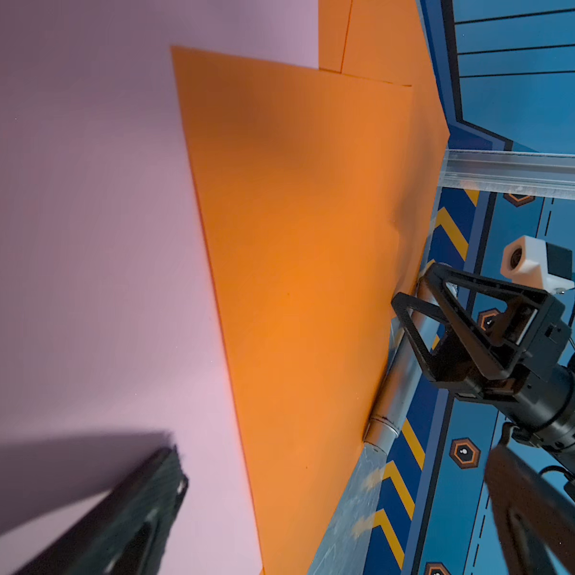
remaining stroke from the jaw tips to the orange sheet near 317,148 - 7.9 cm
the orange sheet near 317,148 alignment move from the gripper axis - 0.7 cm to the left, 7.4 cm up
